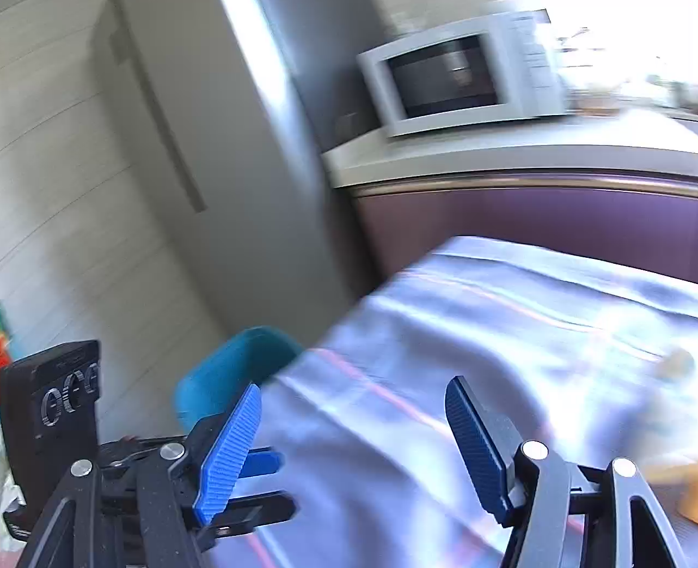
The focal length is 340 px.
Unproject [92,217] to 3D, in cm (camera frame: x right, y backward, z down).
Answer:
(-104.8, -105.5, -29.0)

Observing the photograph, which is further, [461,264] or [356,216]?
[356,216]

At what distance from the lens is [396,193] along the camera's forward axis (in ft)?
2.193

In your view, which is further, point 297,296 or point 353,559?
point 297,296

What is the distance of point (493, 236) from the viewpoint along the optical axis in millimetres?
589

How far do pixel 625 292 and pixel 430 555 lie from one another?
0.938 ft

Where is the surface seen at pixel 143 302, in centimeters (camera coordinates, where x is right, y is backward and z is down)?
(-89.9, -126.6, 7.1)

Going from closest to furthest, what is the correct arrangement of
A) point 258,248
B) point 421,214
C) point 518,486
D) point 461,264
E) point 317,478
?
point 518,486, point 317,478, point 461,264, point 421,214, point 258,248

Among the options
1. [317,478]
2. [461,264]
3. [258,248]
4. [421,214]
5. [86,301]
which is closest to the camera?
[317,478]

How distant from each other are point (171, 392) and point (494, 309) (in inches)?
60.77

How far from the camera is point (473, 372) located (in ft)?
0.802

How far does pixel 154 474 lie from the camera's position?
0.061m

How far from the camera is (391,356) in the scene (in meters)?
0.299

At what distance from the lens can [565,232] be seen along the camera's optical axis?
19.31 inches

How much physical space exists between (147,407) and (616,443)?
1.654 metres

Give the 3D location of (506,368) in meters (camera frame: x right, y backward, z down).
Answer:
(0.119, -0.229, 0.063)

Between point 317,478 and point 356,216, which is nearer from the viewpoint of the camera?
point 317,478

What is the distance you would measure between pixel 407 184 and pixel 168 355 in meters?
1.305

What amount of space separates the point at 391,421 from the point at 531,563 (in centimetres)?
21.0

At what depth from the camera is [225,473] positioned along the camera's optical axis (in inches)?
3.02

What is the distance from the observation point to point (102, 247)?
1106mm

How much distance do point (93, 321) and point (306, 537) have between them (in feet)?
4.517

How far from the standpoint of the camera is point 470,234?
619 mm
